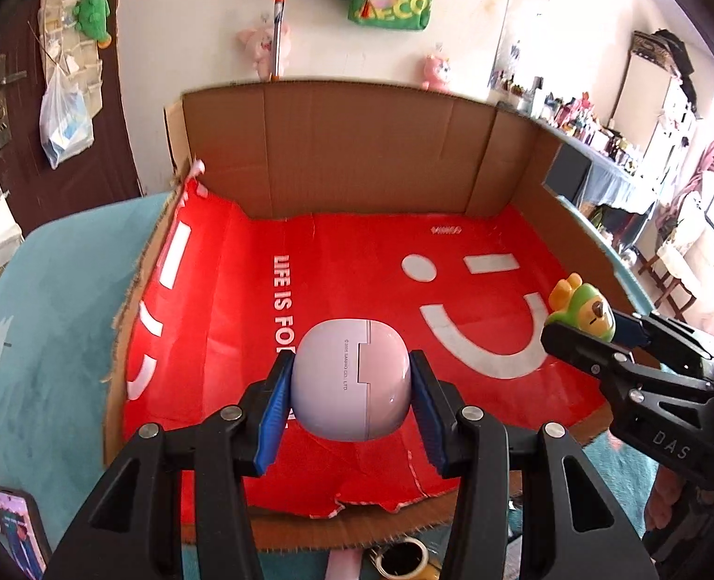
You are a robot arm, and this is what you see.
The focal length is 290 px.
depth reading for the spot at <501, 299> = 244 mm
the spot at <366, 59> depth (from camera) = 940 mm
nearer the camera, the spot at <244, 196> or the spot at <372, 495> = The spot at <372, 495>
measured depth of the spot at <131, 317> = 115 mm
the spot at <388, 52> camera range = 929 mm
